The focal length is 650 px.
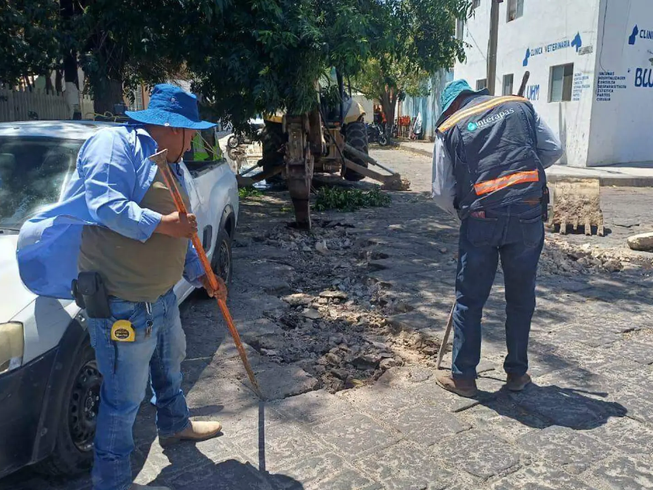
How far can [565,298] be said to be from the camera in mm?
5778

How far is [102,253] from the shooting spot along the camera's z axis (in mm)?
2537

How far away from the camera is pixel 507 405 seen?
12.4ft

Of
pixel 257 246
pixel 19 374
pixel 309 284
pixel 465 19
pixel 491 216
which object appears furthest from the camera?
pixel 465 19

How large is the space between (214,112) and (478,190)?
580 centimetres

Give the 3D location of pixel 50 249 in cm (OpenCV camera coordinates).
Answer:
(-110, 2, 262)

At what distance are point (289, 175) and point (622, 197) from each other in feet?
23.5

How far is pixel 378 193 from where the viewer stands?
36.6 feet

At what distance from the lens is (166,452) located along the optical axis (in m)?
3.25

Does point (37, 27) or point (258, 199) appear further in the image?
point (258, 199)

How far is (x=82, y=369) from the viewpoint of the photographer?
9.52 ft

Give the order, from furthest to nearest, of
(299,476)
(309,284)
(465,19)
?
(465,19), (309,284), (299,476)

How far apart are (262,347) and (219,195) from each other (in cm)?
153

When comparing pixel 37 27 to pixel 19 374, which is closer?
pixel 19 374

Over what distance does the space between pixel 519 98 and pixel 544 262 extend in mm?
3380

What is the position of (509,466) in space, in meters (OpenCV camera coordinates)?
(0.88, 1.07, 3.13)

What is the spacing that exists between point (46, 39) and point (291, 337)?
5619 millimetres

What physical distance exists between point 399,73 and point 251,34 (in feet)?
73.9

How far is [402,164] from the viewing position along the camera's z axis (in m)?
18.7

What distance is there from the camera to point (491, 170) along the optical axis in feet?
12.0

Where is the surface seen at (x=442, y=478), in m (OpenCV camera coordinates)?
(0.54, 1.09, 3.04)

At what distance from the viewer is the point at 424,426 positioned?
11.6 ft
